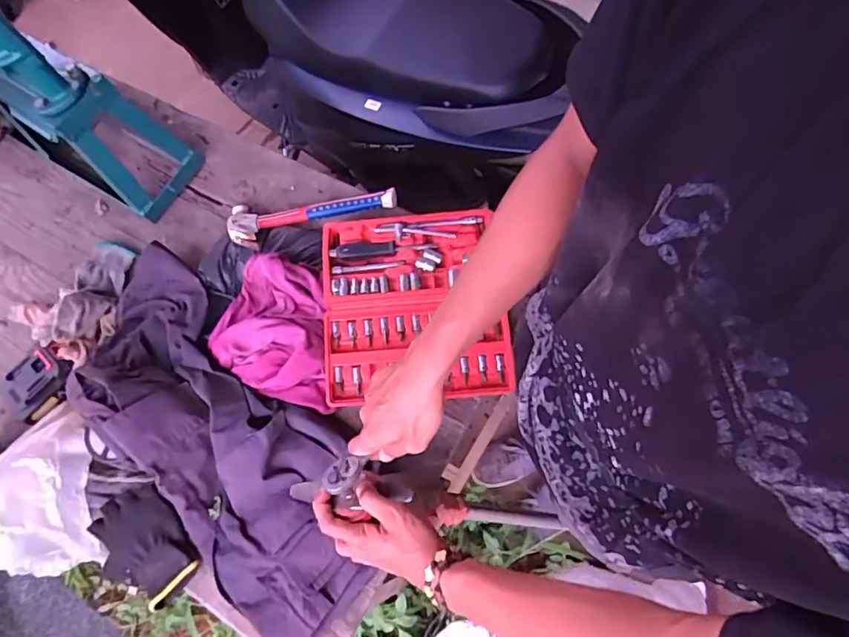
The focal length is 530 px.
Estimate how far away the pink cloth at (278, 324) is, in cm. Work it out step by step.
Edges: (270, 253), (270, 397)
True size ≈ 19.0 cm
Apparent size = 397 - 253 = 144 px
Distance = focal length · true size / apparent size = 530 · 19.0 / 144 = 69.9 cm
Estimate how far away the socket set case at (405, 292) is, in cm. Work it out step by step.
Edges: (447, 211), (447, 398)
True size ≈ 24.9 cm
Apparent size = 398 - 211 = 187 px
Distance = focal length · true size / apparent size = 530 · 24.9 / 187 = 70.6 cm
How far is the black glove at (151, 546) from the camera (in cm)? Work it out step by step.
Edges: (105, 503), (180, 589)
True size ≈ 14.3 cm
Apparent size = √((180 - 105)² + (589 - 503)²) = 114 px
Distance = focal length · true size / apparent size = 530 · 14.3 / 114 = 66.5 cm
